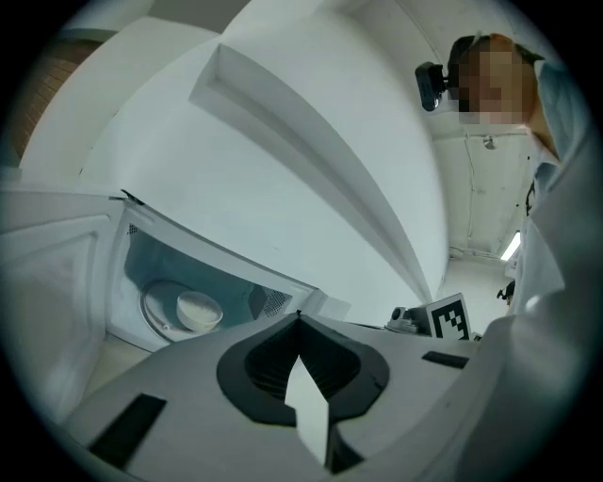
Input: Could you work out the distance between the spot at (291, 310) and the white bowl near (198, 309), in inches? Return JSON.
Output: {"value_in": 7.5}
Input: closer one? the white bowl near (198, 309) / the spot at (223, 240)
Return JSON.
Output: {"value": "white bowl near (198, 309)"}
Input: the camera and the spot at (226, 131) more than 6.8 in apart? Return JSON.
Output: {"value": true}
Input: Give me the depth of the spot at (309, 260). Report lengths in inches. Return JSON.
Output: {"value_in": 24.1}
